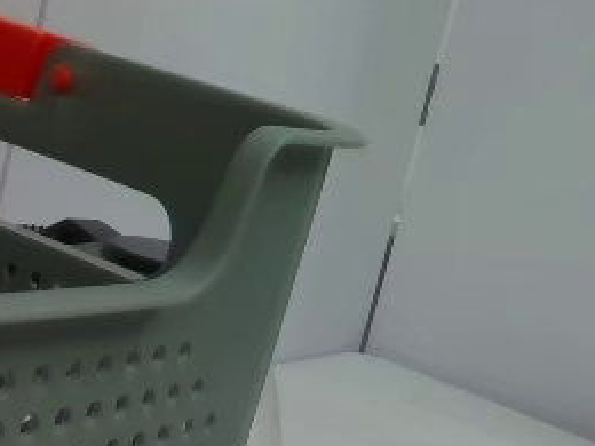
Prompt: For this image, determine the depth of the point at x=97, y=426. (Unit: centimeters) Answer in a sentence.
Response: The camera sees the point at x=97, y=426 at a depth of 29.8 centimeters.

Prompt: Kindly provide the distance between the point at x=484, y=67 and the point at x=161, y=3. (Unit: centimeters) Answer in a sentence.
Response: The distance of the point at x=484, y=67 from the point at x=161, y=3 is about 32.5 centimeters.

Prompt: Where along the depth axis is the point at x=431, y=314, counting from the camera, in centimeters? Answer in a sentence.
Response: Relative to the camera, the point at x=431, y=314 sits at a depth of 96.9 centimeters.

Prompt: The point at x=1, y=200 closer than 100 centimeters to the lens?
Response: yes

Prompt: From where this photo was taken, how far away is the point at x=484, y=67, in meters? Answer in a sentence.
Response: The point at x=484, y=67 lies at roughly 0.948 meters from the camera.

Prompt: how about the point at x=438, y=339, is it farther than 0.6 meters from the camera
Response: yes

